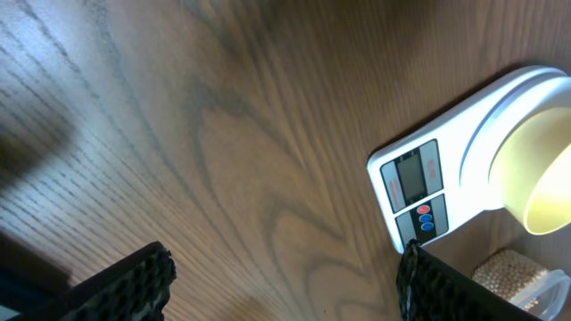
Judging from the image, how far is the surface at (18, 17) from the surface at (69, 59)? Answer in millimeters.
Just about 24 millimeters.
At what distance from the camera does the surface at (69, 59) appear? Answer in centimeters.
About 14.9 centimeters from the camera.
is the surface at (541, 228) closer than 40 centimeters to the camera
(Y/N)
Y
